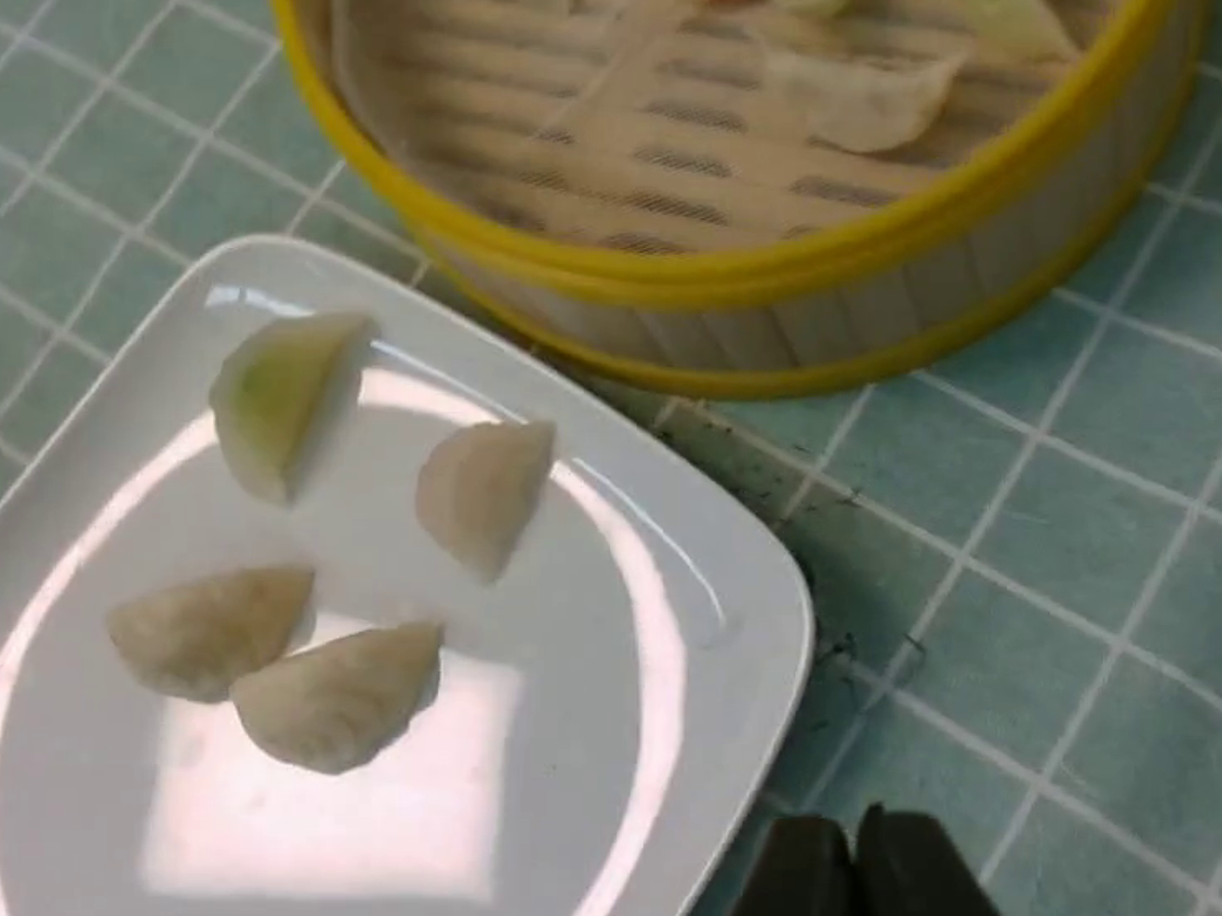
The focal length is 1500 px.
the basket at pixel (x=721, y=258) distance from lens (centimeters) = 36.1
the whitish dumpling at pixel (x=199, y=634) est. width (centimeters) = 3.1
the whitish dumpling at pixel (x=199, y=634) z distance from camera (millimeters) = 414
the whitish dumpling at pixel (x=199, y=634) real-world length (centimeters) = 5.2
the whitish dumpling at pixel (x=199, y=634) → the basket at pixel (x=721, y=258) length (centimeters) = 18.1
